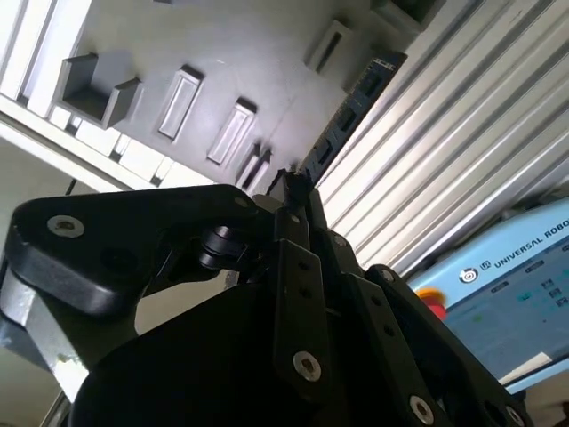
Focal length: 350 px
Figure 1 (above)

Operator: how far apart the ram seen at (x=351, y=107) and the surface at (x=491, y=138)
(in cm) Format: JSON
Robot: {"result_cm": 21.8}
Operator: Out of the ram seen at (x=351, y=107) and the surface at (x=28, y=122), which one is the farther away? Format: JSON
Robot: {"result": "surface at (x=28, y=122)"}
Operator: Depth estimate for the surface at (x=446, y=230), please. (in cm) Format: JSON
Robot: {"result_cm": 34.6}
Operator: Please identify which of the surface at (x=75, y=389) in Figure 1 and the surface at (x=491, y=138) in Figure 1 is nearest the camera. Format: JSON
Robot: {"result": "surface at (x=75, y=389) in Figure 1"}
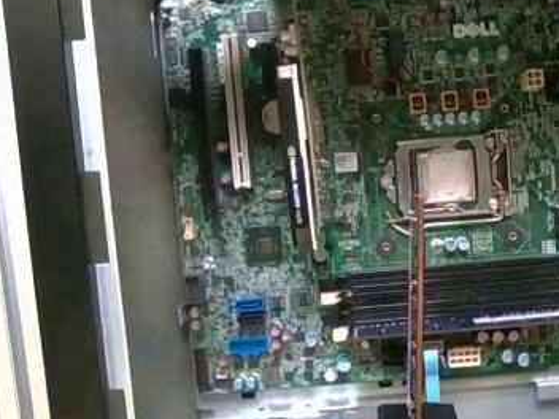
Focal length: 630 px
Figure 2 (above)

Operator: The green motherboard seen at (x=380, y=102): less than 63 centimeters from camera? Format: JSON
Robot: {"result": true}
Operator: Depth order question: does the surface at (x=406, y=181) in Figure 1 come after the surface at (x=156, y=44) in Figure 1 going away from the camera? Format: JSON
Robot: {"result": true}
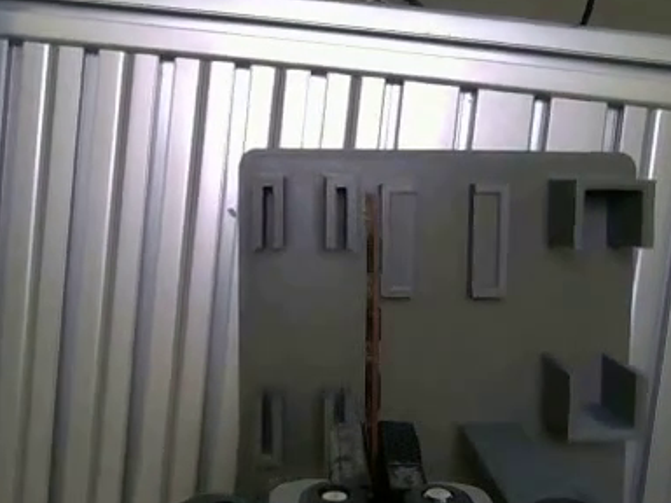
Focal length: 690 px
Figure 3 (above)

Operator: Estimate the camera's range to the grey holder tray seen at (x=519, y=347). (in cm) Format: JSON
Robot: {"result_cm": 36.9}
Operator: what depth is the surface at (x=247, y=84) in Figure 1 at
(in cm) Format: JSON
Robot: {"result_cm": 27.0}
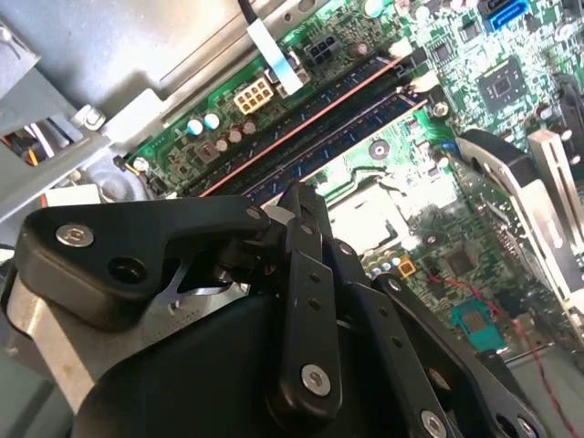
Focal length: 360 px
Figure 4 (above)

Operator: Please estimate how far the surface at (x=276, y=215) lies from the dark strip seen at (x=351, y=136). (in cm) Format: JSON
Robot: {"result_cm": 7.3}
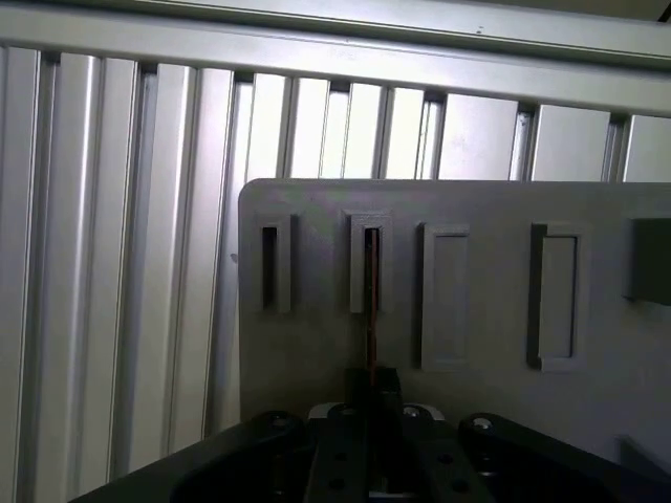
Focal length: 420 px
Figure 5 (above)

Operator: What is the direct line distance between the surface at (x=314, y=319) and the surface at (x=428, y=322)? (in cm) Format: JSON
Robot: {"result_cm": 4.5}
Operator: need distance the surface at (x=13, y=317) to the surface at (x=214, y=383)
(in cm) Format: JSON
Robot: {"result_cm": 8.9}
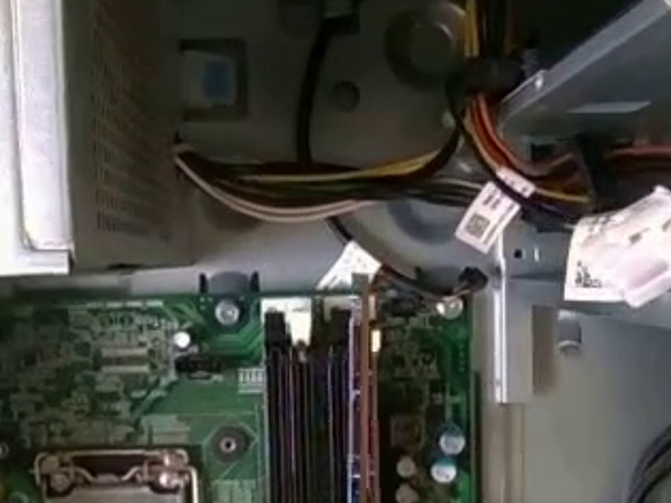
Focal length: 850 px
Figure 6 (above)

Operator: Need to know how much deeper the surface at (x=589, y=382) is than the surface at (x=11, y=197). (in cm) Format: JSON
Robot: {"result_cm": 16.7}
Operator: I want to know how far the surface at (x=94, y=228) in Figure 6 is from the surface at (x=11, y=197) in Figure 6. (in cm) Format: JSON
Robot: {"result_cm": 1.9}
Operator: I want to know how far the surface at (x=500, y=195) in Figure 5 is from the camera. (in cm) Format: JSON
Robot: {"result_cm": 16.6}
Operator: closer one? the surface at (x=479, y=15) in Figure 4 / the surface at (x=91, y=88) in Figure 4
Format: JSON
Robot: {"result": "surface at (x=479, y=15) in Figure 4"}
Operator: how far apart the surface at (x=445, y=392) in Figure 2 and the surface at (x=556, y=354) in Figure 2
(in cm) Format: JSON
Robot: {"result_cm": 7.1}
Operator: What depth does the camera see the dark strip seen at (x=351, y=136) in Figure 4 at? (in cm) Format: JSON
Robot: {"result_cm": 17.8}
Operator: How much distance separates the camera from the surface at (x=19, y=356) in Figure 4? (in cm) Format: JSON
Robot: {"result_cm": 7.4}
